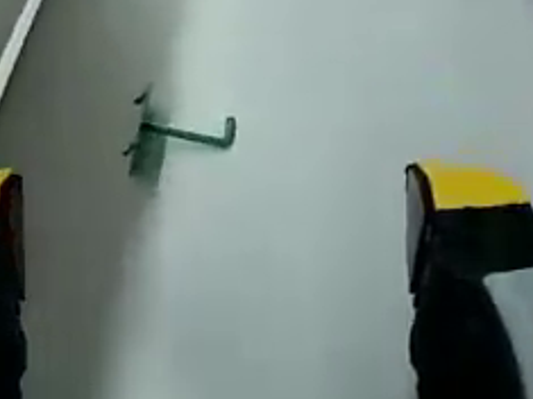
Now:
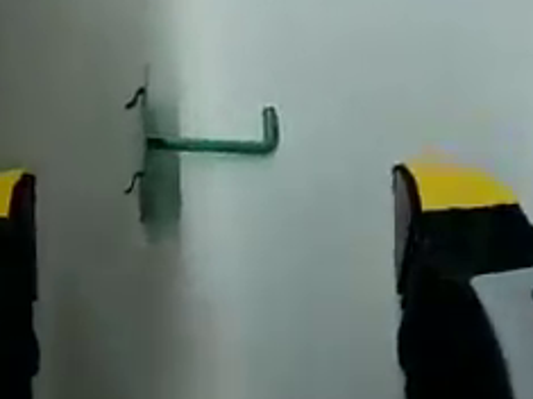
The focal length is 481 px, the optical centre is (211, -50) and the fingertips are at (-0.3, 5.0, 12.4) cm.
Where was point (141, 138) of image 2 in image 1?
[139, 122]
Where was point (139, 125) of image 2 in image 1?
[140, 114]
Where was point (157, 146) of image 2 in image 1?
[150, 129]
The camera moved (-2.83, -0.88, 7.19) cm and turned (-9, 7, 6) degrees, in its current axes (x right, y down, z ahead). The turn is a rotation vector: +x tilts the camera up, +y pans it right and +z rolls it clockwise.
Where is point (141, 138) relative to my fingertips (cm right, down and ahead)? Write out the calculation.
In image 1: (139, 122)
Lens distortion: significant, but it mostly cancels in the depth
With the camera's turn undone = (139, 122) rotated by (9, -7, -6) degrees = (96, 53)
Shift in y = 53 − 138 = -85 px
Pixels from centre = 53 − (-50) = 103 px
Depth = (focal length × move down − pixels from centre × move ahead) / shift = (481 × (-0.88) − 103 × 7.19) / (-85) = (-423.28 − 740.57) / (-85) = -1163.85 / (-85) = 13.7 cm
Right of the camera ≈ -2.1 cm
Down from the camera ≈ 5.7 cm
Offset = (right, down, depth) − fingertips = (-2.1, 5.7, 13.7) − (-0.3, 5.0, 12.4) = (-1.8, 0.7, 1.3) cm
If I closed now, would that point be between the fingertips? maybe
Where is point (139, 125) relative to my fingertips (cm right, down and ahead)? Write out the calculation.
In image 1: (140, 114)
Lens distortion: small
With the camera's turn undone = (140, 114) rotated by (9, -7, -6) degrees = (96, 45)
Shift in y = 45 − 125 = -80 px
Pixels from centre = 45 − (-50) = 95 px
Depth = (focal length × move down − pixels from centre × move ahead) / shift = (481 × (-0.88) − 95 × 7.19) / (-80) = (-423.28 − 683.05) / (-80) = -1106.33 / (-80) = 13.8 cm
Right of the camera ≈ -2.2 cm
Down from the camera ≈ 5.4 cm
Offset = (right, down, depth) − fingertips = (-2.2, 5.4, 13.8) − (-0.3, 5.0, 12.4) = (-1.9, 0.4, 1.4) cm
If I closed now, would that point be between the fingertips? maybe
